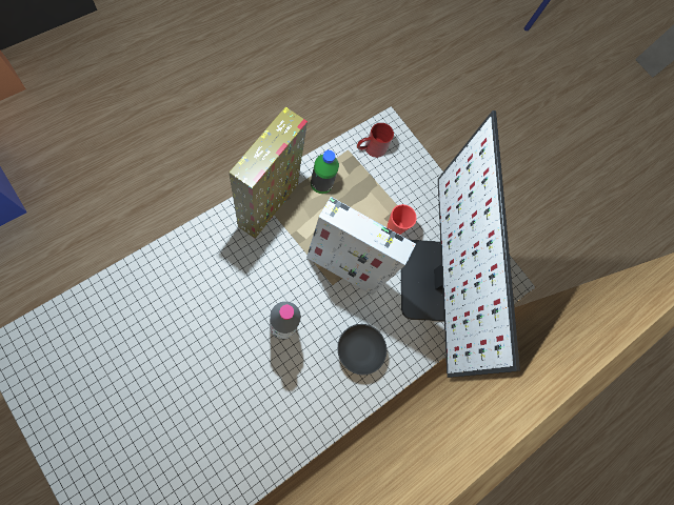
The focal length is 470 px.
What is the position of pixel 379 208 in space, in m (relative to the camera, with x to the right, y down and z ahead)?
(0.119, -0.122, 1.309)

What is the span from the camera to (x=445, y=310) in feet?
3.741

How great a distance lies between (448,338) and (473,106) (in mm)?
1476

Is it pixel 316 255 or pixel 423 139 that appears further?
pixel 423 139

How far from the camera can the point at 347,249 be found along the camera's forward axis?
40.76 inches

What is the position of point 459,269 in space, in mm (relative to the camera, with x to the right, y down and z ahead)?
(279, 40, 1074)

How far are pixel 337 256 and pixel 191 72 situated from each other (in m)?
1.422

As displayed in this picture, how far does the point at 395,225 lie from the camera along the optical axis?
121.3cm

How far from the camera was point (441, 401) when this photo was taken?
3.279ft

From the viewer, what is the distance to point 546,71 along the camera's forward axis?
7.726 ft

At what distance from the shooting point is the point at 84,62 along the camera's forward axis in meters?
2.001

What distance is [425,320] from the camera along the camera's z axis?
1.235 meters

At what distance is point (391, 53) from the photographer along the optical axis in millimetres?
2252

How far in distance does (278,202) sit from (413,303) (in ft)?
1.451

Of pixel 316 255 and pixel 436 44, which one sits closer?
pixel 316 255

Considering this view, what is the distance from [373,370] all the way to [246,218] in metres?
0.484

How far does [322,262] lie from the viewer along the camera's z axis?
1201mm

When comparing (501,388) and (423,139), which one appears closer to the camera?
(501,388)

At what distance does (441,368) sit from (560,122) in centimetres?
155.1

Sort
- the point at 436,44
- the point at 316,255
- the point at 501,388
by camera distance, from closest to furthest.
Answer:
1. the point at 501,388
2. the point at 316,255
3. the point at 436,44

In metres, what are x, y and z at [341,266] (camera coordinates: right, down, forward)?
(0.012, 0.035, 1.155)

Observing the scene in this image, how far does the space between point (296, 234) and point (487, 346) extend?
0.571 metres

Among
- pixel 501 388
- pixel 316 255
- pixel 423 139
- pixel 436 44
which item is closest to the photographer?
pixel 501 388
